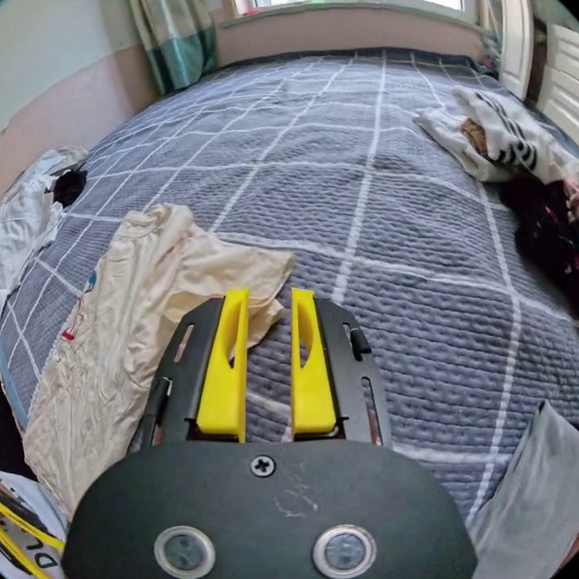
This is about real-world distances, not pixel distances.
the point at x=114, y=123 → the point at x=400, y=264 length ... 191.9 cm
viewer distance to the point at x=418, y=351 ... 17.4 cm
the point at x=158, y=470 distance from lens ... 3.9 cm
